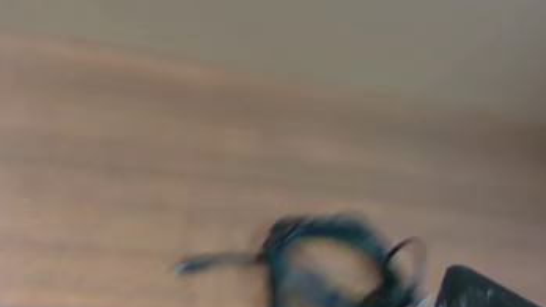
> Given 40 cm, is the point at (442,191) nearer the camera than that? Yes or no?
no
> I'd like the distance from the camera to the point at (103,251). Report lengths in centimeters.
approx. 36.0 cm
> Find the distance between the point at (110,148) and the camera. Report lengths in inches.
approx. 17.8 in
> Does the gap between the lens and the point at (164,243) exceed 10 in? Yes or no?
yes
